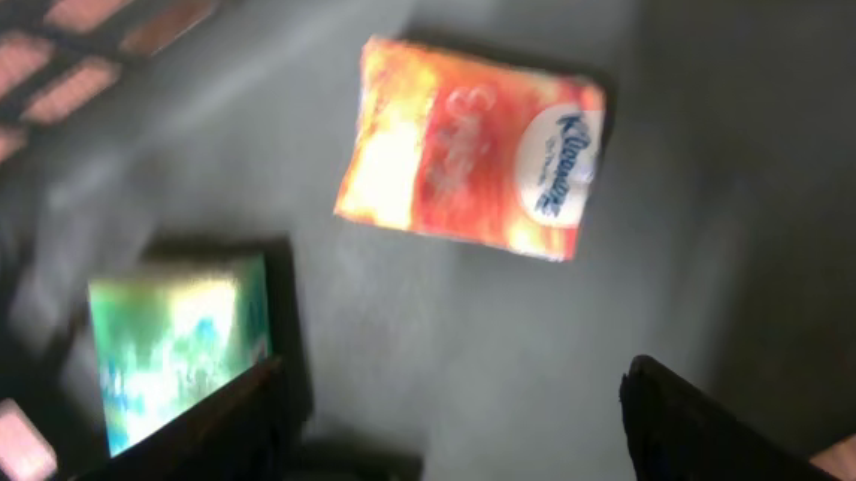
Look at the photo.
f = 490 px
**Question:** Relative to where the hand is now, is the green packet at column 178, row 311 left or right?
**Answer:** Left.

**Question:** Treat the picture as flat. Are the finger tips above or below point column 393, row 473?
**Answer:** Above.

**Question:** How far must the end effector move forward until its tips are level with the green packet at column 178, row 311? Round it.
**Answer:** 5 cm.

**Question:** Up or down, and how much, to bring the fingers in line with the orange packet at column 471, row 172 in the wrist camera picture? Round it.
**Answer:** Up: 2 cm.

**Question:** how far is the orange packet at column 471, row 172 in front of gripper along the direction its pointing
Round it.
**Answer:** 6 cm.

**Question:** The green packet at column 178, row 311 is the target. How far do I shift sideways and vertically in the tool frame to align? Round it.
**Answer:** Left: 8 cm; down: 2 cm.

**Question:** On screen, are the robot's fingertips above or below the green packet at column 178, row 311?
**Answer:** Below.

